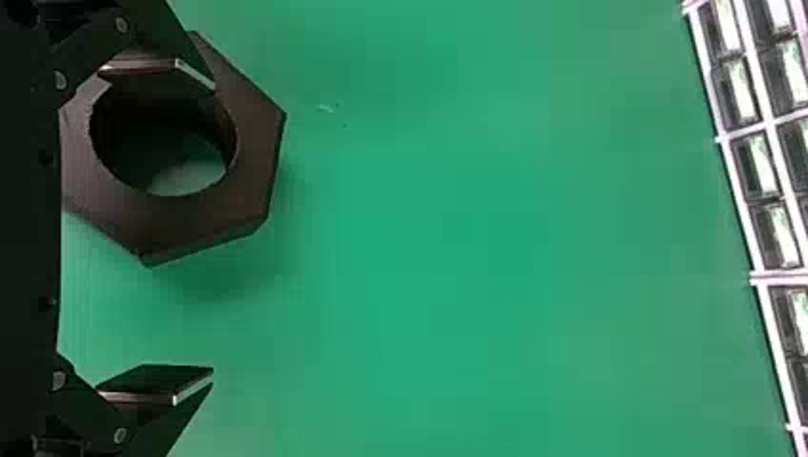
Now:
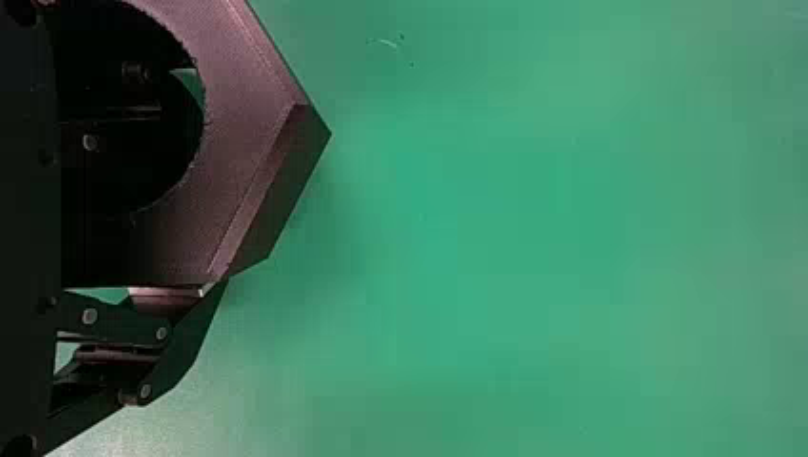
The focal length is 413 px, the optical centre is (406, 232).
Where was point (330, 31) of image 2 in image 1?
[278, 101]
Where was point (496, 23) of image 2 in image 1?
[412, 90]
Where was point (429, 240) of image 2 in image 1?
[364, 263]
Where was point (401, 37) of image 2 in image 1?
[335, 104]
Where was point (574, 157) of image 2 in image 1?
[482, 192]
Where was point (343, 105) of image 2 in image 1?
[290, 159]
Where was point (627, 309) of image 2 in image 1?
[533, 313]
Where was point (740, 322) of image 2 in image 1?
[630, 321]
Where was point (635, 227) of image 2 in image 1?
[536, 246]
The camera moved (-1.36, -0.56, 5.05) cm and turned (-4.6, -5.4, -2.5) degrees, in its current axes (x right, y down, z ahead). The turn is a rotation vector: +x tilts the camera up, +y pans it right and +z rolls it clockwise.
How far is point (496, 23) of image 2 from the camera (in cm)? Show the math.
Same point in image 1: (412, 90)
Lens distortion: small
With the camera's turn undone = (412, 90) rotated by (4.6, 5.4, 2.5) degrees = (459, 52)
Parallax in x = 459 - 496 = -37 px
Pixels from centre = 459 - 406 = 53 px
Depth = (focal length * move right - pixels from centre * move ahead) / parallax = (413 * (-1.36) - 53 * 5.05) / (-37) = (-561.68 - 267.65) / (-37) = -829.33 / (-37) = 22.4 cm
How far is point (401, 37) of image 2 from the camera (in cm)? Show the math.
Same point in image 1: (335, 104)
Lens distortion: small
With the camera's turn undone = (335, 104) rotated by (4.6, 5.4, 2.5) degrees = (380, 66)
Parallax in y = 66 - 37 = 29 px
Pixels from centre = 66 - 232 = -166 px
Depth = (focal length * move down - pixels from centre * move ahead) / parallax = (413 * (-0.56) - (-166) * 5.05) / 29 = (-231.28 - (-838.3)) / 29 = 607.02 / 29 = 20.9 cm
